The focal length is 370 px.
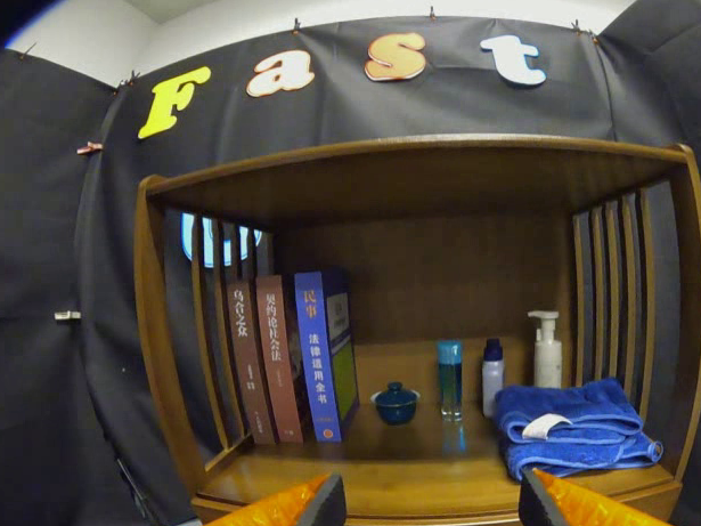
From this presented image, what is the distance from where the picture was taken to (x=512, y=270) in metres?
0.652

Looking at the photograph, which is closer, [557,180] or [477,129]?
[557,180]

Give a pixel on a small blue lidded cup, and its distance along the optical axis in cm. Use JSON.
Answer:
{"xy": [396, 402], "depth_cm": 52.7}

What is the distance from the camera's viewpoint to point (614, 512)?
6.2 cm

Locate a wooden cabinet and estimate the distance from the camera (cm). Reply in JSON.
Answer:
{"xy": [425, 300], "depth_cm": 68.7}

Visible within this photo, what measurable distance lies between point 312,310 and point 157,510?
1412mm

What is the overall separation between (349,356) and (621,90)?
145.3 centimetres

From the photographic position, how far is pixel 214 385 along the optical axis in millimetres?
437

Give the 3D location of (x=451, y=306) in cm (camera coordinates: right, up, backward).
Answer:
(18.8, -9.1, -67.4)

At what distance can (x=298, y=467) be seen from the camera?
0.379 meters

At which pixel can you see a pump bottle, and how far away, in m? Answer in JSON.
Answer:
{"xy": [546, 349], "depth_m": 0.527}

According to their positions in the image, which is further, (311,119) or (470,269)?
(311,119)

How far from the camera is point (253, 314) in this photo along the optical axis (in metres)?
0.482

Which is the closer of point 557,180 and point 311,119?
point 557,180

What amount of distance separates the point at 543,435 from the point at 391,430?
0.247 metres

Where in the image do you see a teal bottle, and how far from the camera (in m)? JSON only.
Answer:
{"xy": [448, 379], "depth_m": 0.559}

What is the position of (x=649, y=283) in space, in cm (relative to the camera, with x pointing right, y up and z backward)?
(34.4, -1.2, -33.6)

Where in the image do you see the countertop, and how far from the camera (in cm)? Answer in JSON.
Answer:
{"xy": [402, 480], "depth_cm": 33.0}

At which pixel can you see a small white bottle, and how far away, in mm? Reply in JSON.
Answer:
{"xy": [494, 375], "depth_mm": 542}

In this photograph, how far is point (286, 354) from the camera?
483 mm

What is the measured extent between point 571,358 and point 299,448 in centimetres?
51.5

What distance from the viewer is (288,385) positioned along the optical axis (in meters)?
0.479

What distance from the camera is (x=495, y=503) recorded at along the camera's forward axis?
0.841ft
